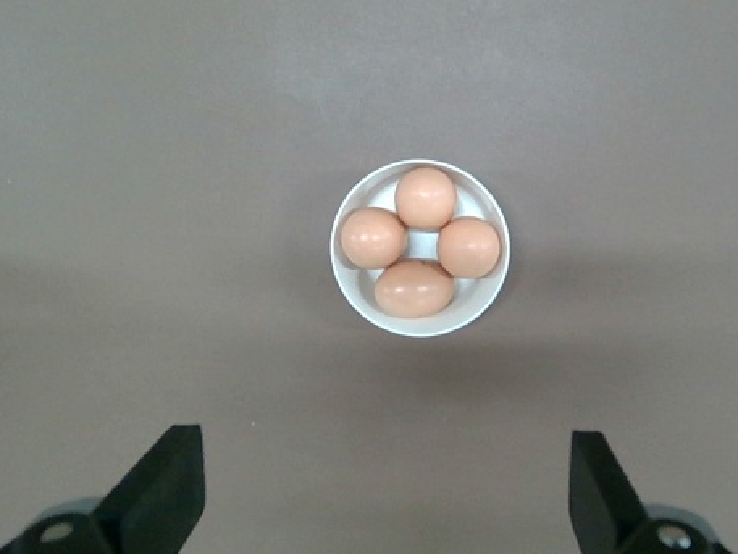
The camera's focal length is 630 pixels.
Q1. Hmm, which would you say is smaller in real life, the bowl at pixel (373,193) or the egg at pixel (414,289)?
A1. The egg

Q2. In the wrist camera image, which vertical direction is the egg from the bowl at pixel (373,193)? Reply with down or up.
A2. Down

